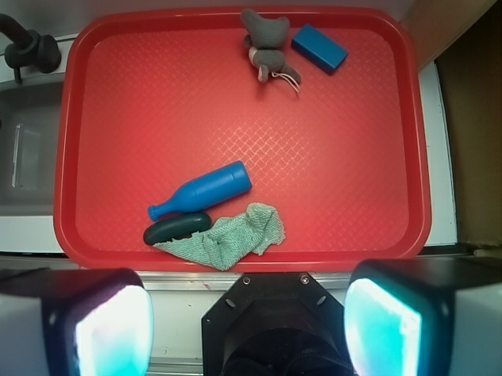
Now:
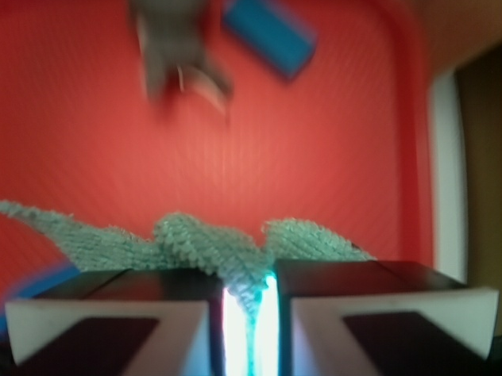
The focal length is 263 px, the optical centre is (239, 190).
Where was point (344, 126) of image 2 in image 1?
[365, 101]
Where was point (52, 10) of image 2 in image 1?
[194, 39]
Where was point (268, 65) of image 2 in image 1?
[319, 68]
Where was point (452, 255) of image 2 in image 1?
[440, 179]
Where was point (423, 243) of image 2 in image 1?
[418, 167]
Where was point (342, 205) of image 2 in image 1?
[366, 147]
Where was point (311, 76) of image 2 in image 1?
[345, 73]
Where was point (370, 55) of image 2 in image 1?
[380, 59]
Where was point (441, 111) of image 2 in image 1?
[428, 90]
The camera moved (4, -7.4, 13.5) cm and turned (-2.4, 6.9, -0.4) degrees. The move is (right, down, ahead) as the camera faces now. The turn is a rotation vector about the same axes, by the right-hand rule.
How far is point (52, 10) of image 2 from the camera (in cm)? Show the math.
Match in image 1: (194, 39)
Lens distortion: too large to triangulate
Depth ≈ 16.6 cm
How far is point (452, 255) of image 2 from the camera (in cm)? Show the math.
Match in image 1: (440, 179)
Lens distortion: too large to triangulate
Depth ≈ 18.6 cm
